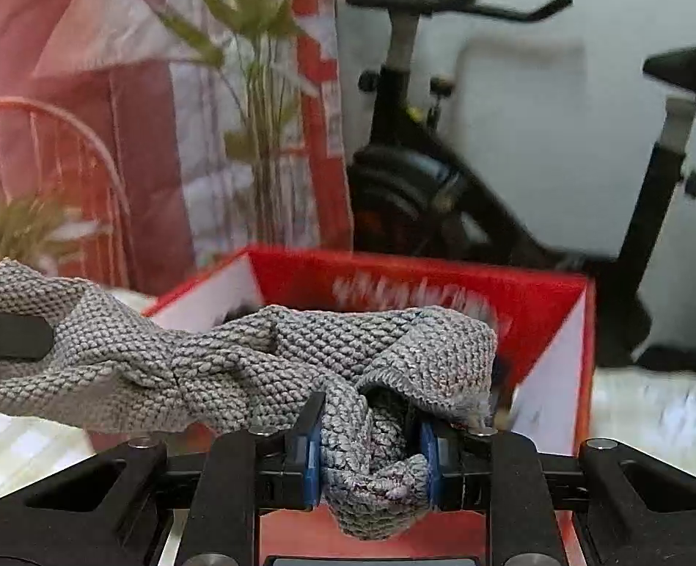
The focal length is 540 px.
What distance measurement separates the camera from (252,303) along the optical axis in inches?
19.60

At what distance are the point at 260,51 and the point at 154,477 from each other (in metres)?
0.92

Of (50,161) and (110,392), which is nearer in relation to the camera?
(110,392)

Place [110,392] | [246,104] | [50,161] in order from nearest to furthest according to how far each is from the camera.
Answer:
1. [110,392]
2. [50,161]
3. [246,104]

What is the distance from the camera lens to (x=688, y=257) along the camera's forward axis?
1106 millimetres

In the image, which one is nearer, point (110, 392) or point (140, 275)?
point (110, 392)

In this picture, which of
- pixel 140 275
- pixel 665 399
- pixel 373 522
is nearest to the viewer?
pixel 373 522

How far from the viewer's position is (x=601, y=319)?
1005 millimetres

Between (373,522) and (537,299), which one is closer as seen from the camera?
(373,522)

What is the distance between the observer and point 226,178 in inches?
35.20

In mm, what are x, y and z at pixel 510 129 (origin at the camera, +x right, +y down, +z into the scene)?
(395, -375, 1263)

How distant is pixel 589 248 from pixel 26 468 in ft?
4.03

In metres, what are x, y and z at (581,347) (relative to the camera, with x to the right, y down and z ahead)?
(0.141, 0.039, 0.310)

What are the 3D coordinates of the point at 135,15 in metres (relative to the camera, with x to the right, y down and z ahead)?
(-0.309, -0.382, 0.678)

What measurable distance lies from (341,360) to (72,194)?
0.66 m

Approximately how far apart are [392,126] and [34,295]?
3.381ft

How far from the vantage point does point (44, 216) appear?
25.47 inches

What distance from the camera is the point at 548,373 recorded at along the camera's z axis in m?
0.36

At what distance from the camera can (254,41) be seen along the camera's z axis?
86.8cm

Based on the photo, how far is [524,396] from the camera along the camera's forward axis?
38.9 centimetres

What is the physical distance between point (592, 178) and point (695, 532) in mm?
1275

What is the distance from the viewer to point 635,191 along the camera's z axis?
112.8 centimetres

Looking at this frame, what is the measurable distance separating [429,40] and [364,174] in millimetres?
435
